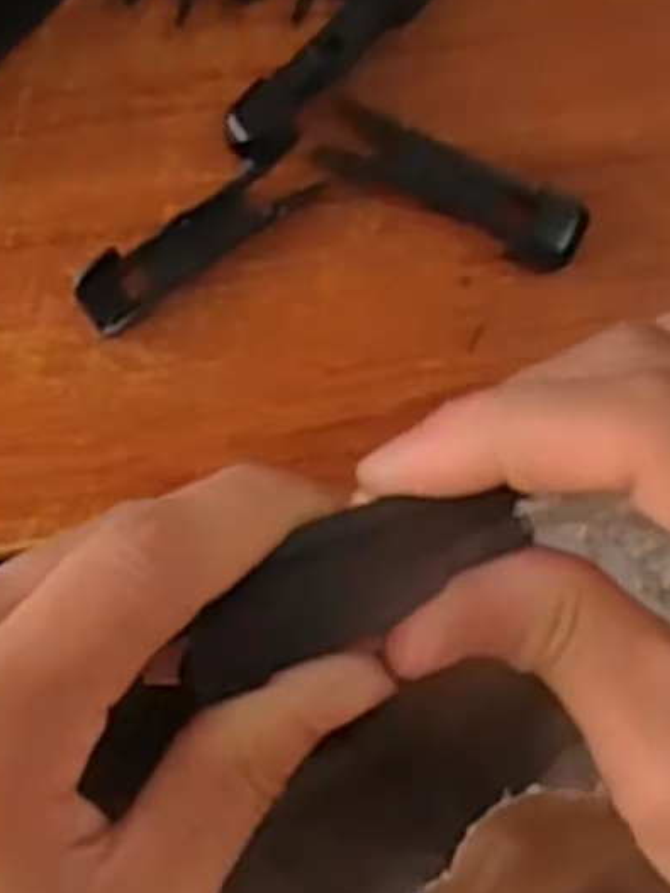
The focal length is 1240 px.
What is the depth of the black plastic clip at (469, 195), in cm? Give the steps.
Endpoints: (331, 114), (588, 228)
Actual size ~ 5.8 cm
Size in the image = sqrt((588 - 331)**2 + (228 - 114)**2) = 281 px
Distance = focal length * actual size / size in the image = 1240 * 5.8 / 281 = 25.6 cm
